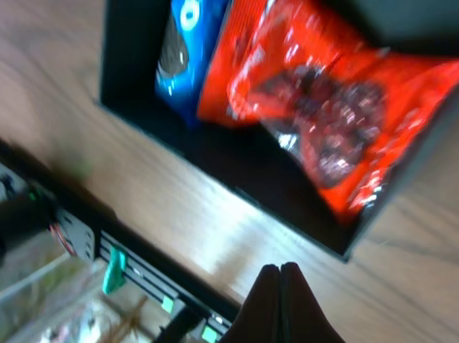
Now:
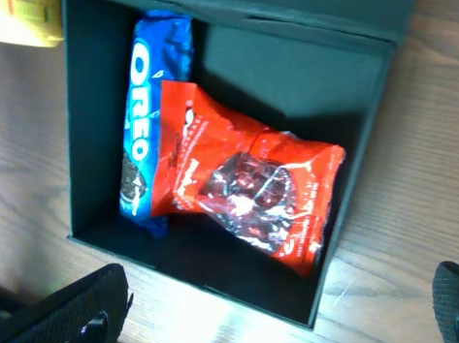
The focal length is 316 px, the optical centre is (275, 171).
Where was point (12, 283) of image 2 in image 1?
[47, 159]
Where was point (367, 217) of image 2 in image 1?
[445, 166]
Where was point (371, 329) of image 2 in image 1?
[404, 286]
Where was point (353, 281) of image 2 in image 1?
[402, 233]
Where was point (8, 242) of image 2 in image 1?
[43, 114]
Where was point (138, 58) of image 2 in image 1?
out of view
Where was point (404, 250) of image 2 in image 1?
out of view
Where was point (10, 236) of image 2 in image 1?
[45, 109]
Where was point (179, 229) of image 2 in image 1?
[223, 133]
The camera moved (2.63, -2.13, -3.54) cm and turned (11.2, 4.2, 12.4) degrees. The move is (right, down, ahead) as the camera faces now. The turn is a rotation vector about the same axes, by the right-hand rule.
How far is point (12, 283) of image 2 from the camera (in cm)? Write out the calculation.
Match in image 1: (47, 159)
Lens distortion: small
With the camera's turn undone = (47, 159) rotated by (-11.2, -4.2, -12.4) degrees = (13, 279)
Parallax in y = 279 - 283 = -4 px, too small to triangulate
Depth ≈ 41.6 cm
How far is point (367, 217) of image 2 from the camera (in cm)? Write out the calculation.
Match in image 1: (445, 166)
Lens distortion: small
With the camera's turn undone = (445, 166) rotated by (-11.2, -4.2, -12.4) degrees = (419, 194)
Parallax in x = 419 - 367 = 52 px
Pixels from centre = 419 - 275 = 144 px
Depth = (focal length × move right - pixels from centre × move ahead) / parallax = (316 × 2.63 - 144 × (-3.54)) / 52 = (831.08 - (-509.76)) / 52 = 1340.84 / 52 = 25.8 cm
